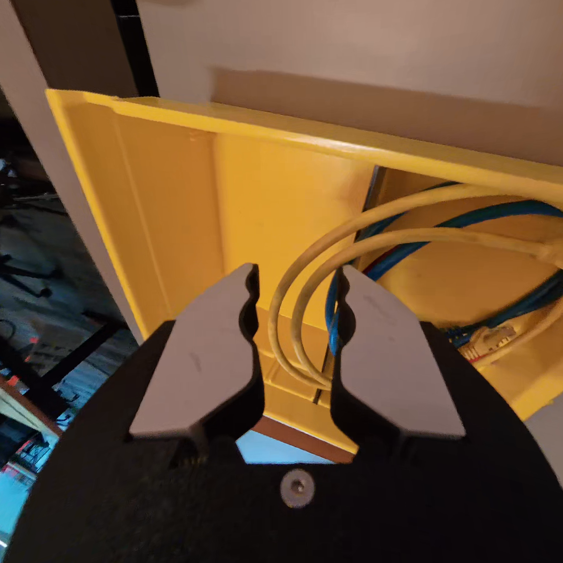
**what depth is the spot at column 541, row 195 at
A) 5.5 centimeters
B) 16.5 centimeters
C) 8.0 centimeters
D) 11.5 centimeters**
C

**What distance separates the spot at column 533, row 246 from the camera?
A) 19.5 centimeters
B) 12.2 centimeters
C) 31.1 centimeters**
B

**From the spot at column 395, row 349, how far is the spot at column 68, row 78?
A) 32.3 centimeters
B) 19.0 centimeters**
A

